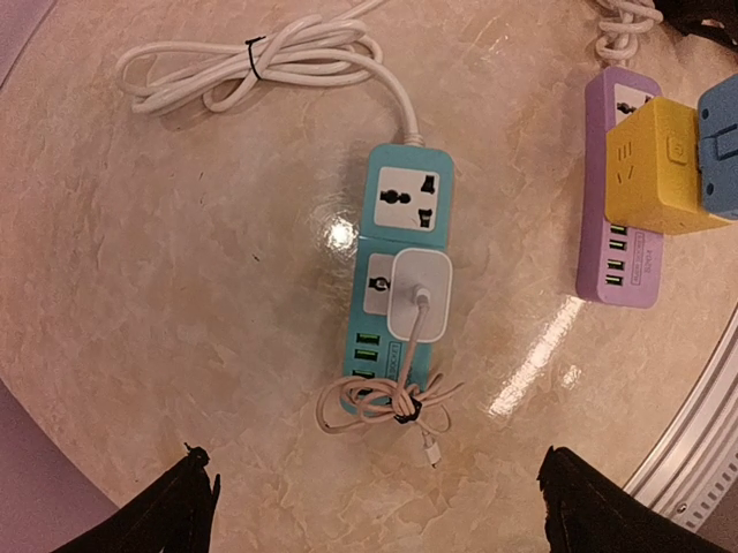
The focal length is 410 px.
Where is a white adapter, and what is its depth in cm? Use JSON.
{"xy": [423, 271], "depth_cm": 18.3}
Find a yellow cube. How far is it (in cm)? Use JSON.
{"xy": [654, 190], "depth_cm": 16.0}
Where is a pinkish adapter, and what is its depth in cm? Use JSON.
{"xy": [618, 273], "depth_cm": 21.7}
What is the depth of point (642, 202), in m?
0.171
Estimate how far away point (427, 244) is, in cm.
22.5
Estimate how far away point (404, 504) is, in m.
0.262
